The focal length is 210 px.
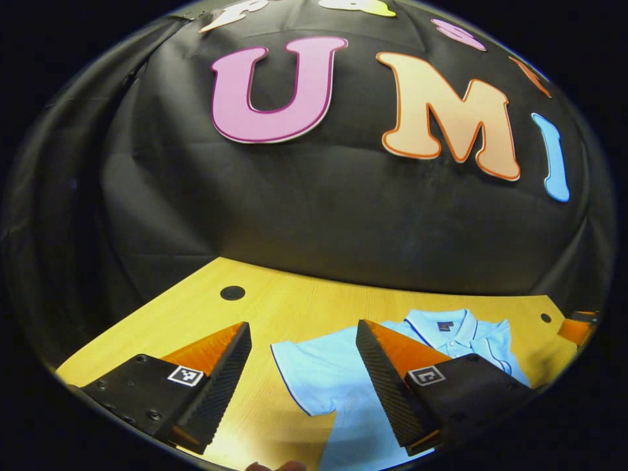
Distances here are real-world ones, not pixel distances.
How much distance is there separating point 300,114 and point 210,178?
9.87 inches

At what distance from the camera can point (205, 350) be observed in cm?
9.1

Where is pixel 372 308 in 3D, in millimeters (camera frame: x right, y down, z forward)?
(113, 158, 369)

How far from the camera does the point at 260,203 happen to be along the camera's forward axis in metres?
0.420

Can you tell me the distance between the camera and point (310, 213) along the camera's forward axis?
411 millimetres

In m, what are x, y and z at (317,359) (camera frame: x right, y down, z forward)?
(0.007, 0.196, 0.244)

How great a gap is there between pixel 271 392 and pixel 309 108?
1.674 ft

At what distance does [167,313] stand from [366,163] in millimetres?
481

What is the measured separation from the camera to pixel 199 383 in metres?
0.055

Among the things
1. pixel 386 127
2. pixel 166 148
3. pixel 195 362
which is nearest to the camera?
pixel 195 362

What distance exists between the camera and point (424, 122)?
11.67 inches

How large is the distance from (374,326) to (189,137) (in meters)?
0.535

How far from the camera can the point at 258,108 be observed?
33.8 cm

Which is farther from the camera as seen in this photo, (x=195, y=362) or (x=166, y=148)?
(x=166, y=148)

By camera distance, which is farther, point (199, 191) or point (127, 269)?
point (127, 269)

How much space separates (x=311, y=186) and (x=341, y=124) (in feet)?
0.484

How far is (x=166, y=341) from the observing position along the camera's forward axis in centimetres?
22.7

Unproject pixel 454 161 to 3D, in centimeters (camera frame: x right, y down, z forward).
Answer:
(27.0, -16.0, 31.1)

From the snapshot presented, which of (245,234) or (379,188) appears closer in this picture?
(379,188)

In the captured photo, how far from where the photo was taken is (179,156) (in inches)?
15.69

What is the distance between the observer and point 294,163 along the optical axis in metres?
0.374

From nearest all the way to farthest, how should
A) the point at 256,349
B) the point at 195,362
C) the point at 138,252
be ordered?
the point at 195,362 → the point at 256,349 → the point at 138,252

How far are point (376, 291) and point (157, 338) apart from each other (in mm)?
437
